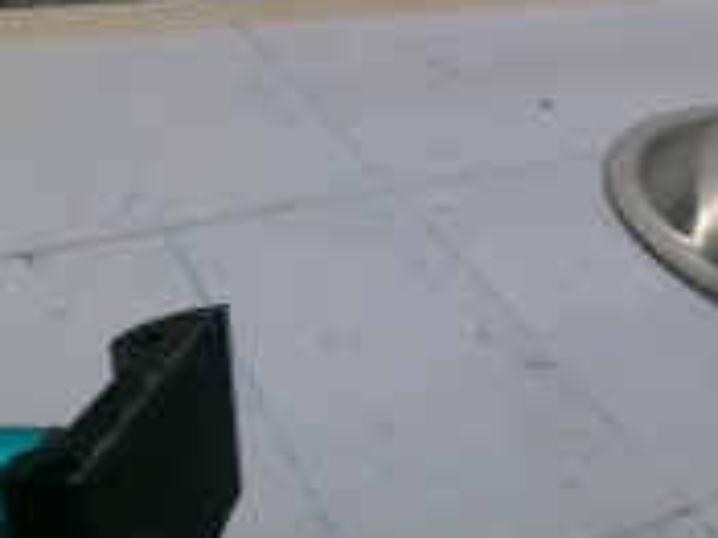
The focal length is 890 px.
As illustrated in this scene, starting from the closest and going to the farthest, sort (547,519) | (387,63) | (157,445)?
(157,445), (547,519), (387,63)

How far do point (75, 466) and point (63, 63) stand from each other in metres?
0.27

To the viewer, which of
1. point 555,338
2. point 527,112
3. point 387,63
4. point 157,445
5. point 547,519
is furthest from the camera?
point 387,63

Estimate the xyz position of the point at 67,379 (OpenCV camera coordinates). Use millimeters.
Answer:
(-58, 23, 185)

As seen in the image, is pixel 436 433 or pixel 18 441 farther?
pixel 436 433

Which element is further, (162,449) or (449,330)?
(449,330)

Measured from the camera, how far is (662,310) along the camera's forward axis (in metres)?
0.22

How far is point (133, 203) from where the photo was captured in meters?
0.24

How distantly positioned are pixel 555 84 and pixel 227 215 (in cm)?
15.2

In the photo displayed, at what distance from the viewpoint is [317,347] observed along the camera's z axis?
7.80 inches

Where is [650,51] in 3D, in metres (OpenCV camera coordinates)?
(0.122, -0.091, 0.368)

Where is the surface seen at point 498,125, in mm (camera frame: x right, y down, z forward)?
(47, -48, 299)

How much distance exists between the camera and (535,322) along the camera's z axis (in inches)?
8.29

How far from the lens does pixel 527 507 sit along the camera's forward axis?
0.16 m

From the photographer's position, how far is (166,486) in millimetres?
82

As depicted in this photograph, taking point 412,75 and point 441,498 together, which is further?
point 412,75

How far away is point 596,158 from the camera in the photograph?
0.28 metres

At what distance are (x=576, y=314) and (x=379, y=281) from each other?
49 mm

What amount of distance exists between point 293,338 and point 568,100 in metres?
0.17

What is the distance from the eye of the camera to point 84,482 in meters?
0.07

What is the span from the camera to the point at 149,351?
0.09 meters

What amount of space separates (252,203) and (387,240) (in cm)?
3.9

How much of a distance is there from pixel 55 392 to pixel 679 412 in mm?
130
